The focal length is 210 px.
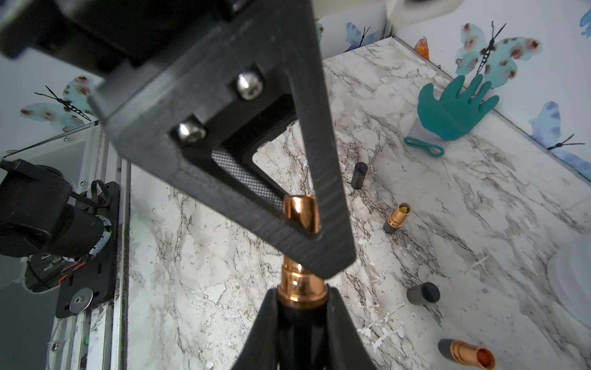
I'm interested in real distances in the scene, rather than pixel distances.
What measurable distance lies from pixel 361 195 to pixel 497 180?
8.73 inches

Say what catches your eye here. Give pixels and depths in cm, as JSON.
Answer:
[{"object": "black cap", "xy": [423, 293], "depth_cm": 23.0}]

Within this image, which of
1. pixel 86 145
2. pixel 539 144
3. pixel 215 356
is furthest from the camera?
pixel 86 145

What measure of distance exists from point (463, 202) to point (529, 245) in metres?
0.090

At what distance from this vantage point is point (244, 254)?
30.9 centimetres

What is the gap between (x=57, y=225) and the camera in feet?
0.884

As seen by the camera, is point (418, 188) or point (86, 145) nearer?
point (418, 188)

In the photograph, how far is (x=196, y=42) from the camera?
0.155ft

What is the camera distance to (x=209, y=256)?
1.026 ft

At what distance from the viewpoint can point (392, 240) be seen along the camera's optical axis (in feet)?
0.994

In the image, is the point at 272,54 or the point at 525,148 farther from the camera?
the point at 525,148

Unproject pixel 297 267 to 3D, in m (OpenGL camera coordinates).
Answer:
(0.000, -0.029, -0.076)

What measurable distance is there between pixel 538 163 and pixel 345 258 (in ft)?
1.573

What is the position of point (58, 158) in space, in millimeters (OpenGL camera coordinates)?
(-505, 49, -436)

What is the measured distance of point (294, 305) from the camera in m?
0.076

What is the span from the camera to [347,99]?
458 mm

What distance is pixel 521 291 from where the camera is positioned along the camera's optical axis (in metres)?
0.260

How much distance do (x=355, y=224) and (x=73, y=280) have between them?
0.418m
